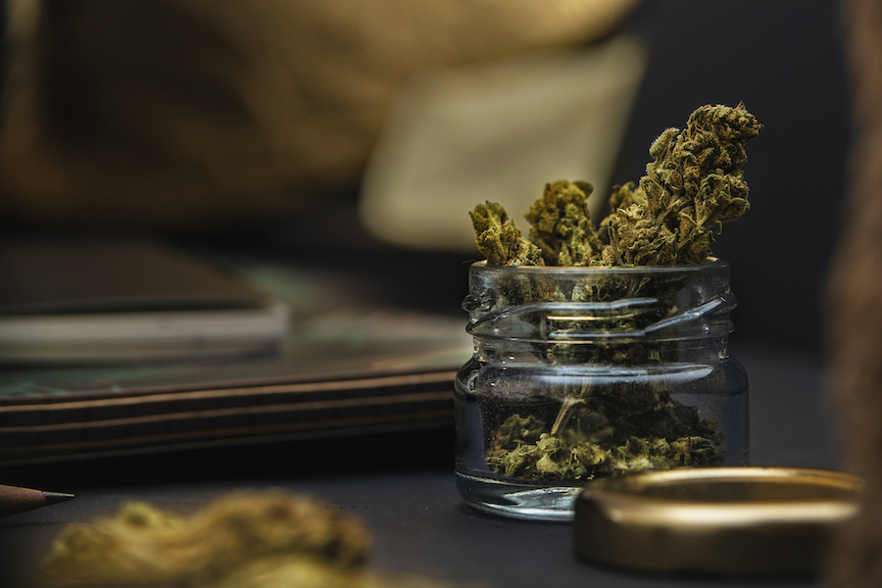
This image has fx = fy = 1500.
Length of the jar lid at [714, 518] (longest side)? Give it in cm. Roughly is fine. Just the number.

4

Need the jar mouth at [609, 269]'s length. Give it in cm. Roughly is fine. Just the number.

5

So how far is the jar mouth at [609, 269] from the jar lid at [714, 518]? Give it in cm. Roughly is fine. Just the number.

5

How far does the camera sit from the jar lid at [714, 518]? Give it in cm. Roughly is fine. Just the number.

22

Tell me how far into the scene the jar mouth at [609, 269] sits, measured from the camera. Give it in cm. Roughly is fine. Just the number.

26

